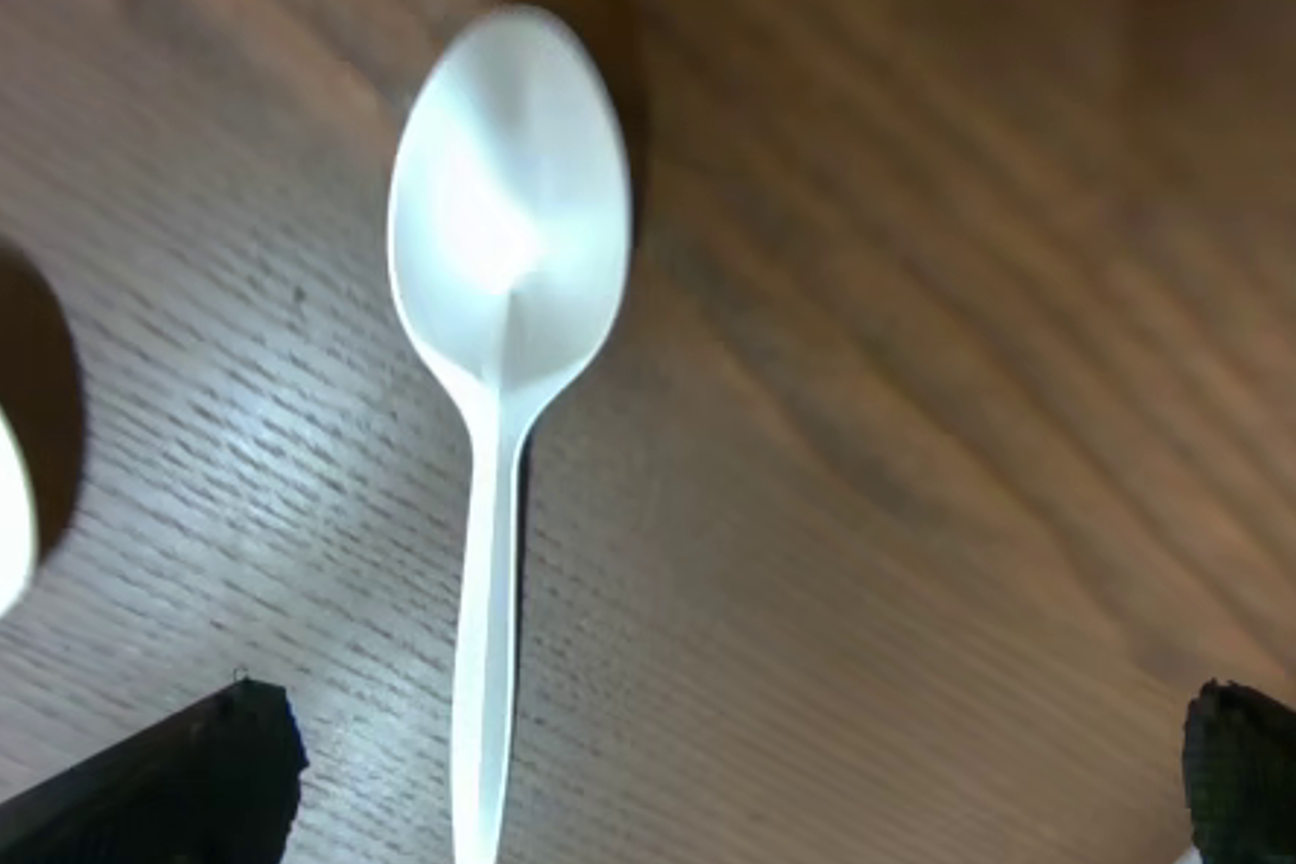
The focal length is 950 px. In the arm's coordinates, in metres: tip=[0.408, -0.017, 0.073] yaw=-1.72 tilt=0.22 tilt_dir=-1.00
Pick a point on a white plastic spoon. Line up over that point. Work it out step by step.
White plastic spoon: pixel (512, 197)
Going straight down, the gripper lands at: (648, 445)
Gap right in the image: about -0.021 m
Gap up in the image: about 0.046 m
Image right, in the arm's axes = (cos(yaw), sin(yaw)) = (cos(-1.72), sin(-1.72)) = (-0.149, -0.989)
Image up, in the arm's axes = (-sin(yaw), cos(yaw)) = (0.989, -0.149)
Move = gap right * image right + gap up * image up = -0.021 * (-0.149, -0.989) + 0.046 * (0.989, -0.149) = (0.049, 0.014) m
New position = tip + move = (0.408, -0.017) + (0.049, 0.014) = (0.457, -0.003) m
Distance to move = sqrt(0.049^2 + 0.014^2) = 0.051 m
Lined up to begin with (within 0.02 m)? 0.051 >= 0.02, so no
